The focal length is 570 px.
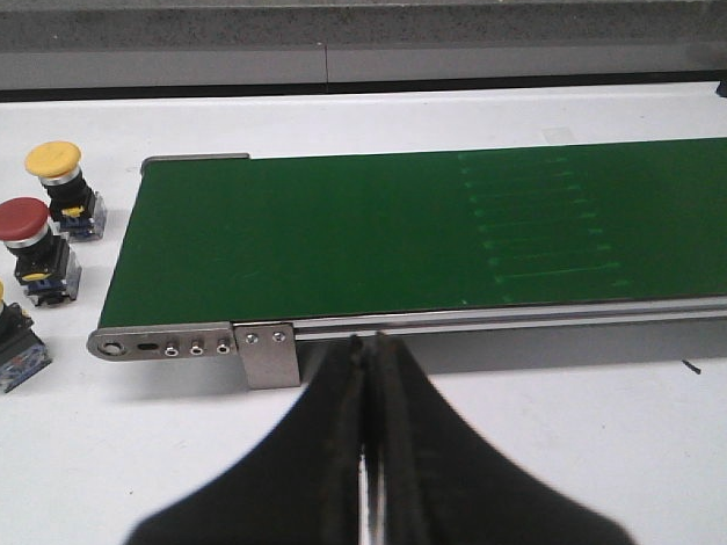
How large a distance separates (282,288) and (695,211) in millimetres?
282

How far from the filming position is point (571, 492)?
335 millimetres

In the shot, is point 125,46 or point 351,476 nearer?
point 351,476

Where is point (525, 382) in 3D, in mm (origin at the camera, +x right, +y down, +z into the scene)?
(107, 72, 381)

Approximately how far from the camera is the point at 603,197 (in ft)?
1.30

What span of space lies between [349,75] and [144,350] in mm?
383

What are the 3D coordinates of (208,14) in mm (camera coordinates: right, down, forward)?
(-145, -241, 524)

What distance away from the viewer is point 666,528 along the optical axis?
1.055 feet

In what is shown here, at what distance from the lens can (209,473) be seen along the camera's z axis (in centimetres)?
34.0

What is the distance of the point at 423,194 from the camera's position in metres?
0.40

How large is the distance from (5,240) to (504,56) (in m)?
0.48

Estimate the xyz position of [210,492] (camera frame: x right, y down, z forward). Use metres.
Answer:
(-0.017, 0.025, 0.066)

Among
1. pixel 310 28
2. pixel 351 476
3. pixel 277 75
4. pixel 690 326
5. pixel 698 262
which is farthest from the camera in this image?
pixel 277 75

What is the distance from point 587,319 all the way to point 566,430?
0.07m

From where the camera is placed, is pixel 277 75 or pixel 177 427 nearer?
pixel 177 427

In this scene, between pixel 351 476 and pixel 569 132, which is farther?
pixel 569 132

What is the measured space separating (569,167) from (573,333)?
0.12 metres

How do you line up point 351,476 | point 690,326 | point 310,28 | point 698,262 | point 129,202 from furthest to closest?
point 310,28
point 129,202
point 690,326
point 698,262
point 351,476

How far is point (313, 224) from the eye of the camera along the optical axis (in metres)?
0.38

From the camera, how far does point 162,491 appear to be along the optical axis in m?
0.33

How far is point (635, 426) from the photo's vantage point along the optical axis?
0.36 metres

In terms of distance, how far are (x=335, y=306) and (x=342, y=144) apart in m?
0.26

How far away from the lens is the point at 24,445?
0.35 m
